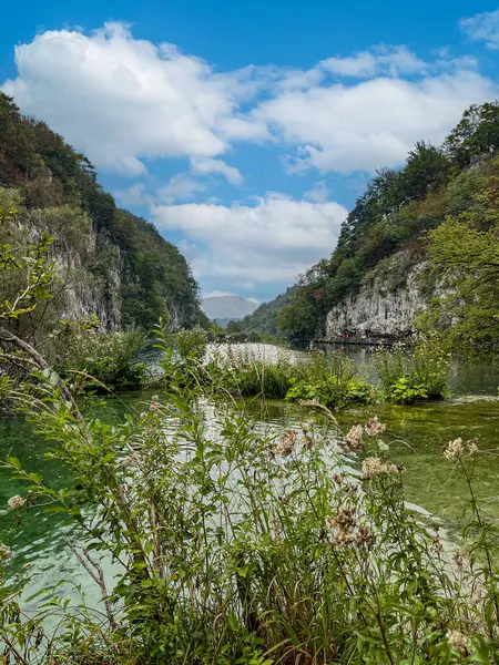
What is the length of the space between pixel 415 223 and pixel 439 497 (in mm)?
59953

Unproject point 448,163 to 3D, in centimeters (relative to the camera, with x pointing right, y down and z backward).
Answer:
(2910, -2472, -6819)

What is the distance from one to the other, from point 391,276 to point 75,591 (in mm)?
60135

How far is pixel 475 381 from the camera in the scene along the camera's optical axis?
18.5 meters

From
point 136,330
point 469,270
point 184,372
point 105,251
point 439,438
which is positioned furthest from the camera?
point 105,251

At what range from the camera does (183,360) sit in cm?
258

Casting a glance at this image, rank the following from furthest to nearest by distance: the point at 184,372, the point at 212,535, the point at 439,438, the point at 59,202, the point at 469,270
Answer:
the point at 59,202 > the point at 469,270 > the point at 439,438 > the point at 184,372 > the point at 212,535

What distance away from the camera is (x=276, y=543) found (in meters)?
2.05

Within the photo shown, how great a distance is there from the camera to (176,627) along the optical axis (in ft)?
5.77

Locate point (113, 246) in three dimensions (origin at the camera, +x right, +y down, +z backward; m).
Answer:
(-22.44, -14.20, -77.06)

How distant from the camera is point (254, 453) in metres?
2.14

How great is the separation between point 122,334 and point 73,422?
666 inches

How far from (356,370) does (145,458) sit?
13.9 m

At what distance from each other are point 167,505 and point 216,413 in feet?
1.58

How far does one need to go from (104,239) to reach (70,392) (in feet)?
265

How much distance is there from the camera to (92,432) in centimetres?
200

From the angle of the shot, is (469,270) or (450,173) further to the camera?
(450,173)

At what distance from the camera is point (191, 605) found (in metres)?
1.96

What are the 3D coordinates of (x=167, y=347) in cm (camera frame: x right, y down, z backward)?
(-37, 7, -213)

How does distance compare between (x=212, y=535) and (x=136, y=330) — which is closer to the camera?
(x=212, y=535)

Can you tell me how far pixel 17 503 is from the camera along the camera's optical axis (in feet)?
6.53

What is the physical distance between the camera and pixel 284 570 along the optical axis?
206 centimetres

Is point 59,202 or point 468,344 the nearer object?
point 468,344
